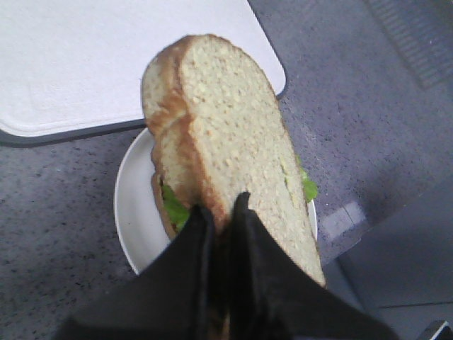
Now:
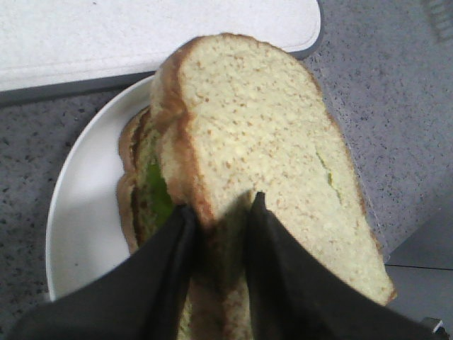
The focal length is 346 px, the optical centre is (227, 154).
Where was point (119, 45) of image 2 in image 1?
hidden
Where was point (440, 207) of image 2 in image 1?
[404, 204]
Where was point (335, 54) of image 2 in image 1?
[300, 98]
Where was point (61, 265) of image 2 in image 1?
[130, 216]
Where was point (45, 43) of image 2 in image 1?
[116, 101]
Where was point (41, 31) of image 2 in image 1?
[113, 95]
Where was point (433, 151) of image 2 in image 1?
[392, 162]
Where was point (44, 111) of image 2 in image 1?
[116, 137]
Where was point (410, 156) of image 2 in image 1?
[371, 166]
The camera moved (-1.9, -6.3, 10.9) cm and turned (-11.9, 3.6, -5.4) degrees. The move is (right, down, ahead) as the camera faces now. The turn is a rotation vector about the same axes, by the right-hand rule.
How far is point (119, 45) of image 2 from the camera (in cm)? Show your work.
Match in image 1: hidden, so can't triangulate
Depth by eye: about 18.8 cm
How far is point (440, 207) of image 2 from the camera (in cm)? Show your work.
Match in image 1: (404, 204)
Lens distortion: small
With the camera's turn undone = (404, 204) rotated by (11.9, -3.6, 5.4) degrees = (373, 146)
Parallax in x = 373 - 440 = -67 px
Pixels from centre = 373 - 227 = 146 px
Depth = (focal length * move right - pixels from centre * move ahead) / parallax = (346 * (-1.9) - 146 * 10.9) / (-67) = (-657.4 - 1591.4) / (-67) = -2248.8 / (-67) = 33.6 cm
